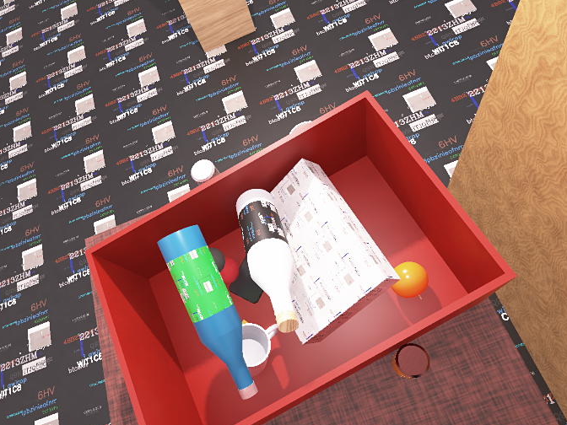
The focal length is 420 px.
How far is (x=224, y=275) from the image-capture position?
2.850 feet

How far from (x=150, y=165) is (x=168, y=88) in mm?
453

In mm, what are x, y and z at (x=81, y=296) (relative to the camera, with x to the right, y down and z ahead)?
(-906, 376, 1850)

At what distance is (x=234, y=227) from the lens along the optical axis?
948 millimetres

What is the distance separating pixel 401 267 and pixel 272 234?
10.47 inches

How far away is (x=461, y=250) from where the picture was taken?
0.725 metres

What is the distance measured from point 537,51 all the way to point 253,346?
2.626 feet

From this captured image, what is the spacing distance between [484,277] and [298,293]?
1.042ft

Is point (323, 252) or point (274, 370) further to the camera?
point (274, 370)

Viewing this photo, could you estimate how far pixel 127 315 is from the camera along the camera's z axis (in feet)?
2.512

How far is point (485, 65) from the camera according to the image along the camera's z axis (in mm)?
1884

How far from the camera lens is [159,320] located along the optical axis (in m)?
0.893

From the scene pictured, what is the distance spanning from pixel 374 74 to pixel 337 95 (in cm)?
19.6

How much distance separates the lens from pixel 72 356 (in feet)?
5.749

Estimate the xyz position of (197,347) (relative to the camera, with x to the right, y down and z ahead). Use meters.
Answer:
(-0.181, 0.286, 0.878)

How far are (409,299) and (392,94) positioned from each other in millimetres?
1323

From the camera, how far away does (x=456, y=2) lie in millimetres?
2040

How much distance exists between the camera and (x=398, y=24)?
205.9cm

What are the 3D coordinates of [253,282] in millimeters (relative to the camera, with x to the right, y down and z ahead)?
(-65, 152, 898)
